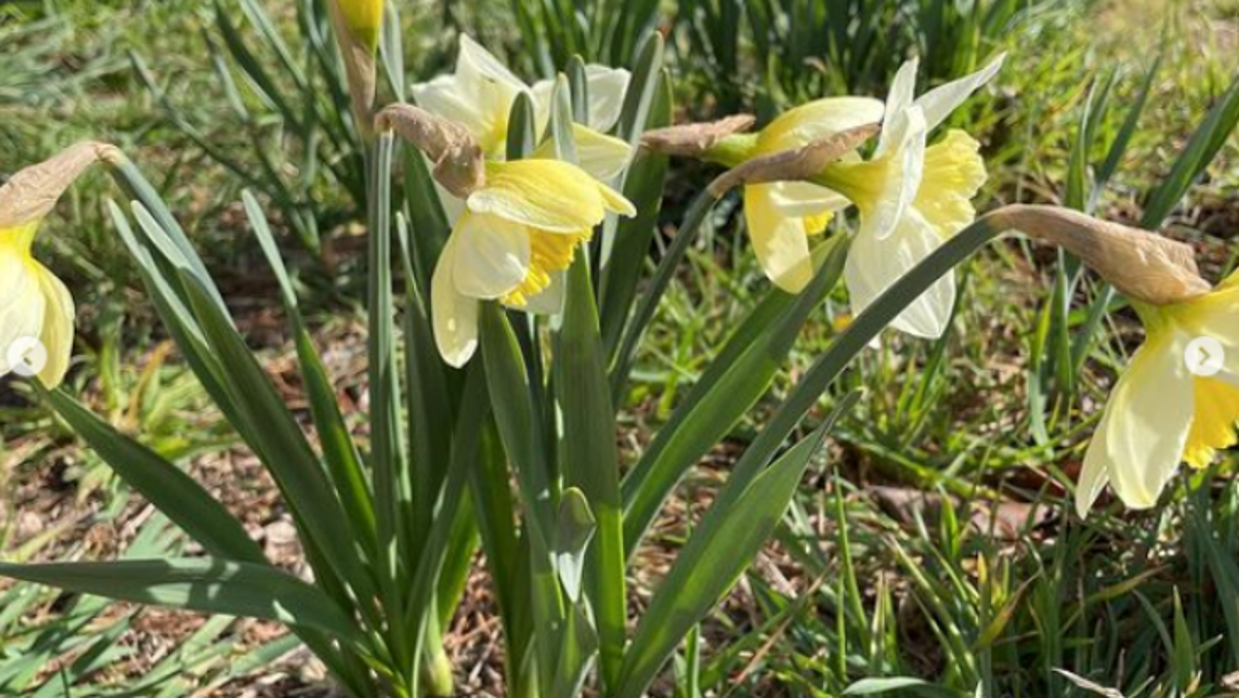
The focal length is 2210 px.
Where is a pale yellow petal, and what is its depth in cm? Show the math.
Position in the image: (1144, 423)
Edge pixels: (1121, 498), (1173, 332)
Size in pixels = sqrt((1173 - 1121)^2 + (498 - 332)^2) = 174 px
True size: about 4.4 cm
Depth = focal length * true size / size in pixels = 2210 * 4.4 / 174 = 55.9 cm
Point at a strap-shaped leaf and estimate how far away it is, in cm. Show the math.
Position in the image: (591, 454)
Edge pixels: (577, 253), (615, 675)
Size in pixels = sqrt((615 - 577)^2 + (675 - 253)^2) = 424 px
True size: about 12.1 cm
Depth = focal length * true size / size in pixels = 2210 * 12.1 / 424 = 63.1 cm
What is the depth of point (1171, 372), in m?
0.551
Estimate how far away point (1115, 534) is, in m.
0.780
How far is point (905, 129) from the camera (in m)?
0.588
